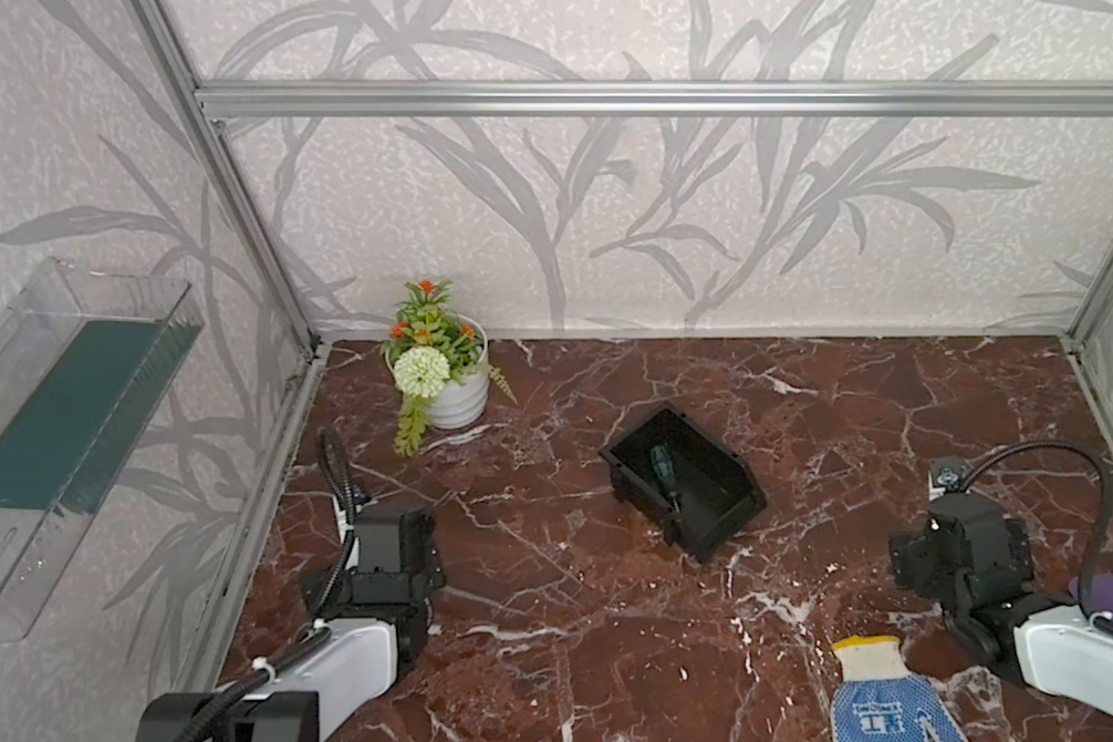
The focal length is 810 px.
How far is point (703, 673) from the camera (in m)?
0.906
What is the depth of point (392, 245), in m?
1.147
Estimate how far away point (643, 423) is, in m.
1.048
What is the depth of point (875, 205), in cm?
111.4
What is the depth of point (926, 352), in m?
1.222
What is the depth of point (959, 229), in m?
1.147
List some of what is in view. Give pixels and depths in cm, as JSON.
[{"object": "blue dotted work glove", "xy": [888, 725], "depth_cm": 86.3}, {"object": "potted artificial plant", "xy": [435, 356], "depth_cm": 99.0}]
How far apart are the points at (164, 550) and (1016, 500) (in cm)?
104.0
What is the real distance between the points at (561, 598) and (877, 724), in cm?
37.8
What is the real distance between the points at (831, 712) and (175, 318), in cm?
76.2
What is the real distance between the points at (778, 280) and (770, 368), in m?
0.132
